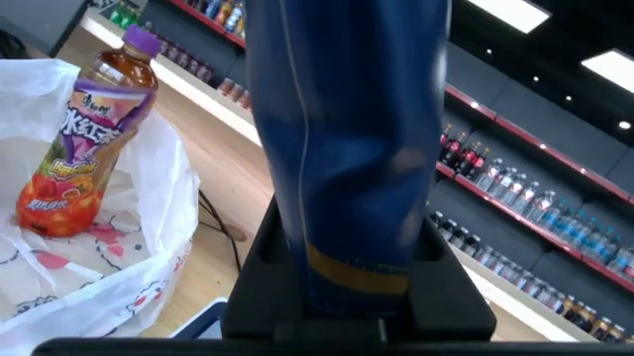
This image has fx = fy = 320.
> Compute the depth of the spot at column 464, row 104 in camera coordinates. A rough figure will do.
1968mm.
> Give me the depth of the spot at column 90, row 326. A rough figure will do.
241mm.
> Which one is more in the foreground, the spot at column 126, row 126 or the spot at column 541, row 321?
The spot at column 126, row 126.
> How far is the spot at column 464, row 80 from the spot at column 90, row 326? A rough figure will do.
2341mm.
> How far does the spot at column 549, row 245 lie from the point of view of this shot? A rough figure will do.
1973mm.
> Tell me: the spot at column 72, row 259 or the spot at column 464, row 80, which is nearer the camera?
The spot at column 72, row 259.
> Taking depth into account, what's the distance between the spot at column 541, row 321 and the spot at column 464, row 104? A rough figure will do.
1775mm.
